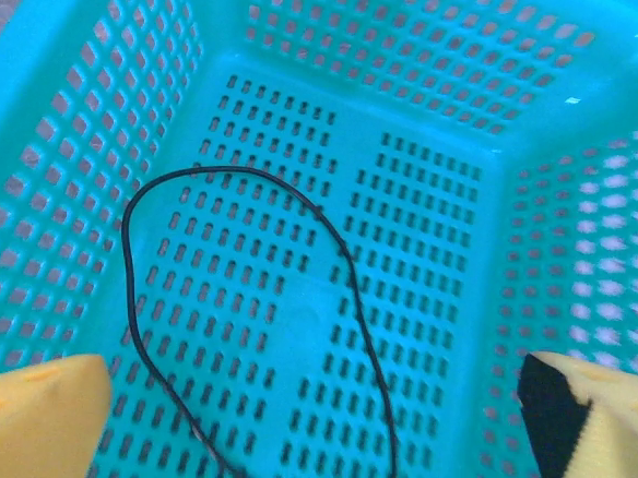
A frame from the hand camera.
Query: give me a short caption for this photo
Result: black cable in a turquoise plastic basket
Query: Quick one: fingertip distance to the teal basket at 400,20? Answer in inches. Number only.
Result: 7.6
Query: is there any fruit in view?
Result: no, none
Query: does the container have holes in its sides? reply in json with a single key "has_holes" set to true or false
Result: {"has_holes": true}
